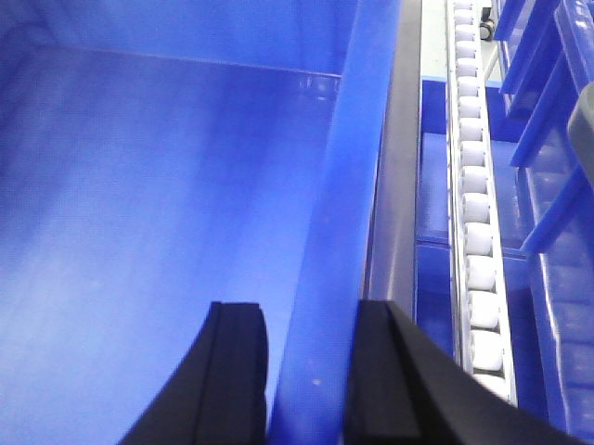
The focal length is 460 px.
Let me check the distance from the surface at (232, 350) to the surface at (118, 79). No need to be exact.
about 330 mm
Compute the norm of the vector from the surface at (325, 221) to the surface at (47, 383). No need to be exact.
about 212 mm
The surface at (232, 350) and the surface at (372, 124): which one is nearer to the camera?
the surface at (232, 350)
